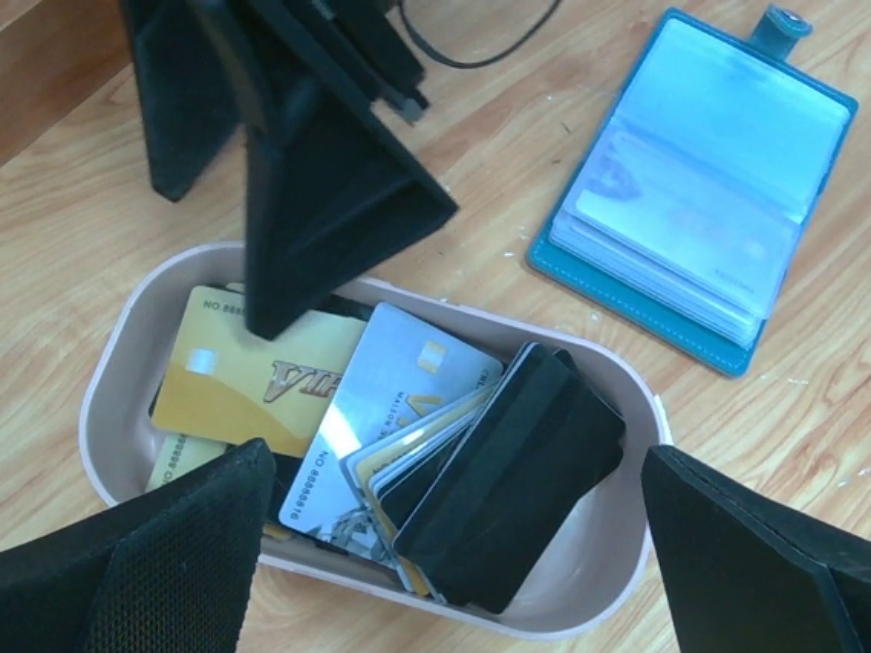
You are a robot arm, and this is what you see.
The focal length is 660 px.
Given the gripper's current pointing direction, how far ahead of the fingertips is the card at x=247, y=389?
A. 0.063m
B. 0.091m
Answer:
A.
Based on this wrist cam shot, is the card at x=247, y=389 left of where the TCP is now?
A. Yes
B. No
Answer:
A.
